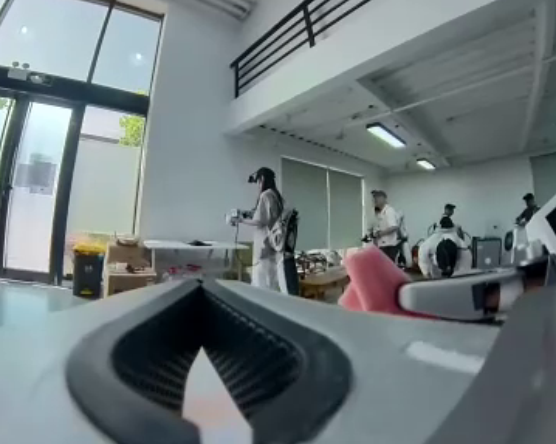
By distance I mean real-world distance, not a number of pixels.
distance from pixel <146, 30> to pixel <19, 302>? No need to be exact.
4.06 m
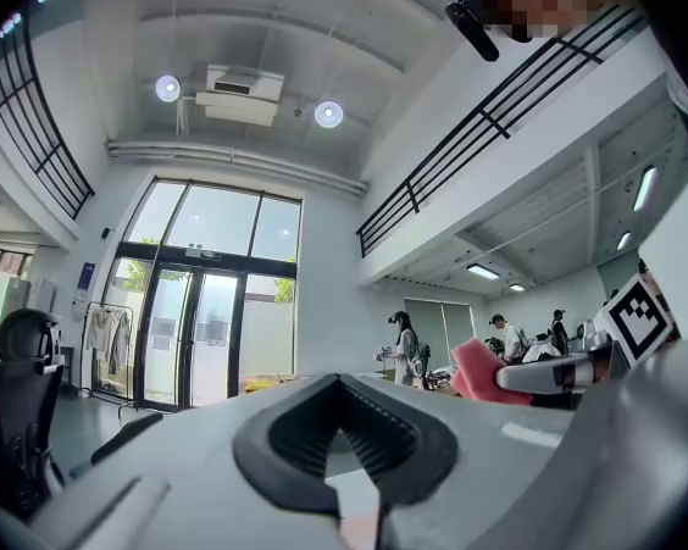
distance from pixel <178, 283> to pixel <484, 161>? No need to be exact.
4.44 m
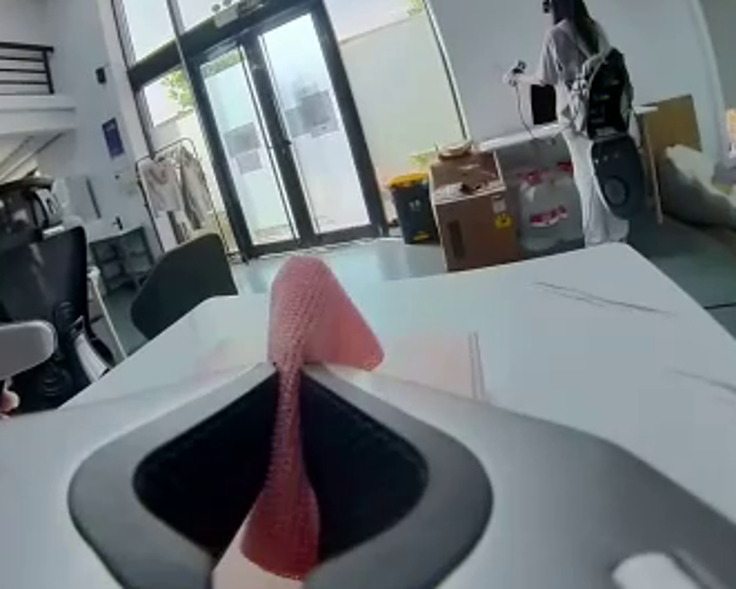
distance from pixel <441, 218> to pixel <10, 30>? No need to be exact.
5.54 m
